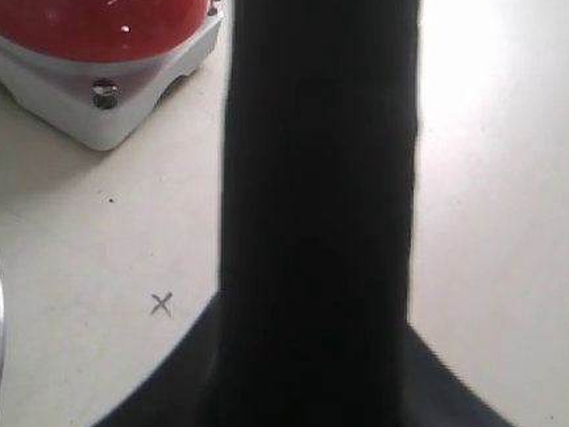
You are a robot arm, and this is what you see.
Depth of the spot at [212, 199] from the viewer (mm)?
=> 253 millimetres.
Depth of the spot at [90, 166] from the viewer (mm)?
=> 242 millimetres.
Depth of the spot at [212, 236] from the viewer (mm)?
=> 243 millimetres.
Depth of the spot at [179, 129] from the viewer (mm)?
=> 266 millimetres.
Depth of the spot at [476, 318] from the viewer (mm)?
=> 265 millimetres.
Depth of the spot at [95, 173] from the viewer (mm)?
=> 241 millimetres.
